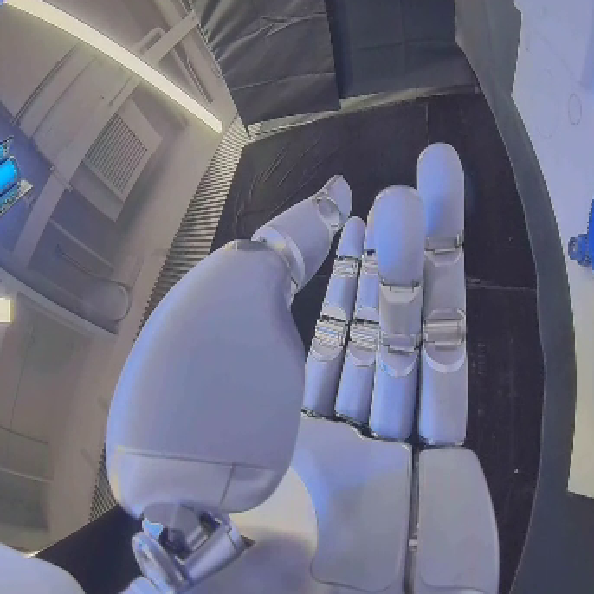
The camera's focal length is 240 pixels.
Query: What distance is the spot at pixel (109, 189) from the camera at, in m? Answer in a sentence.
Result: Seen from the camera, the spot at pixel (109, 189) lies at a depth of 1.495 metres.
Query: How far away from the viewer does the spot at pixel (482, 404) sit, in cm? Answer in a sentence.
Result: Measured from the camera, the spot at pixel (482, 404) is 59.7 centimetres away.
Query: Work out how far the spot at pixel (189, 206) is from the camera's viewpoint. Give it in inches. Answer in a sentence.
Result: The spot at pixel (189, 206) is at a depth of 63.1 inches.
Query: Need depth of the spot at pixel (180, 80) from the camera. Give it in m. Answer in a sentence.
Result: Along the camera's viewing axis, the spot at pixel (180, 80) is 1.903 metres out.
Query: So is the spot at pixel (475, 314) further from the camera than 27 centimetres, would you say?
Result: Yes.
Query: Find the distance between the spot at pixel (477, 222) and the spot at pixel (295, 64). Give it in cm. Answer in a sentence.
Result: The distance of the spot at pixel (477, 222) from the spot at pixel (295, 64) is about 102.0 centimetres.
